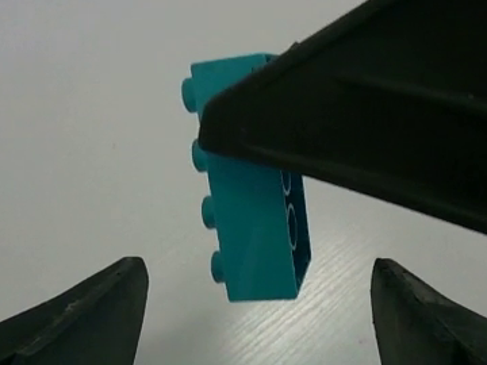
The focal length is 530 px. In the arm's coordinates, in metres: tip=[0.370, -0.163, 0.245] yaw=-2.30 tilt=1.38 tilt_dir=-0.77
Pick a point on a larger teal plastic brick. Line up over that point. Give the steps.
Larger teal plastic brick: pixel (253, 208)
Going straight down, the gripper lands at: (256, 267)
Gap right in the picture ≈ -0.005 m
Gap up in the picture ≈ 0.007 m
Picture right, in the arm's axes = (cos(yaw), sin(yaw)) = (cos(-2.30), sin(-2.30)) = (-0.666, -0.746)
Picture up, in the arm's axes = (-sin(yaw), cos(yaw)) = (0.746, -0.666)
Move = gap right · picture right + gap up · picture up = -0.005 · (-0.666, -0.746) + 0.007 · (0.746, -0.666) = (0.009, -0.001) m
Goal = tip + move = (0.370, -0.163) + (0.009, -0.001) = (0.379, -0.164) m
Length of the move = √(0.009² + (-0.001)²) = 0.009 m
Lined up to begin with (within 0.02 m)? 0.009 < 0.02, so yes
